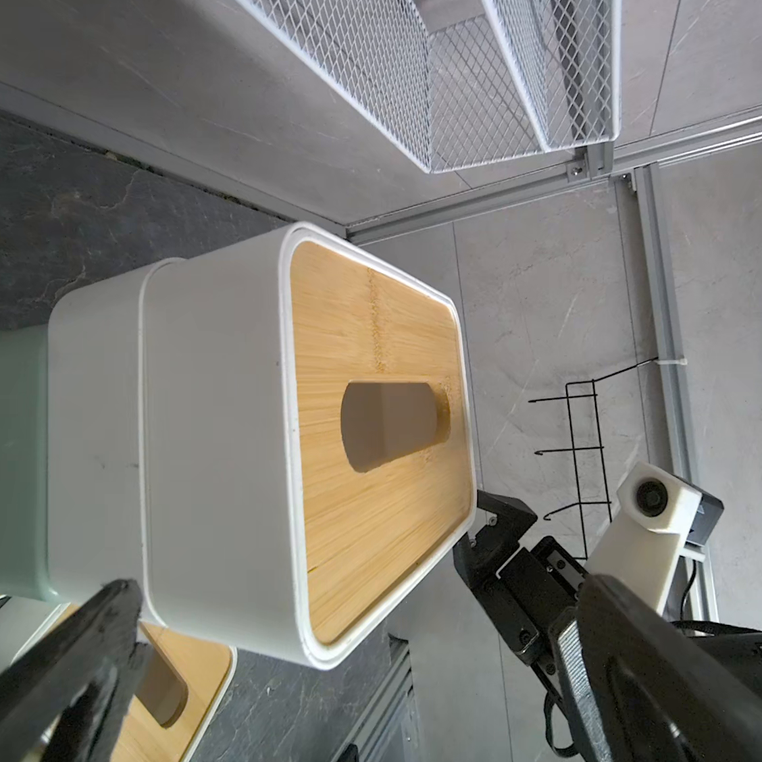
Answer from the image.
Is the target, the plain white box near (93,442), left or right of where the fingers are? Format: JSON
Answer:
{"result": "left"}
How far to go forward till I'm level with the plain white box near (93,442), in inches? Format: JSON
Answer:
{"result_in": 2.7}
